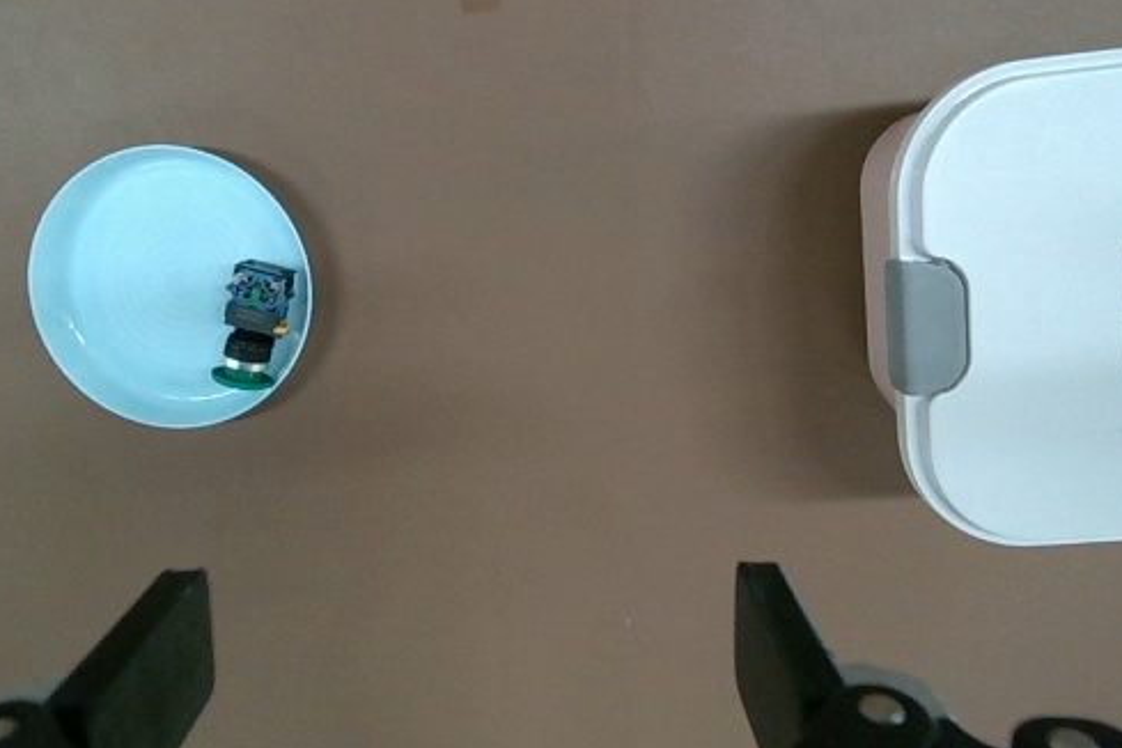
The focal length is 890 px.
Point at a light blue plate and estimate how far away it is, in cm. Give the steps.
Pixel: (143, 235)
Opposite edges: (108, 409), (231, 163)
Span in pixels = √((231 − 108)² + (409 − 163)²) = 275 px
Real span ≈ 18.4 cm
Distance = focal length × real span / span in pixels = 890 × 18.4 / 275 = 59.5 cm
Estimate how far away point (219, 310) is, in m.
0.585
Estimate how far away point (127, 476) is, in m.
0.608
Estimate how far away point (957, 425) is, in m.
0.424
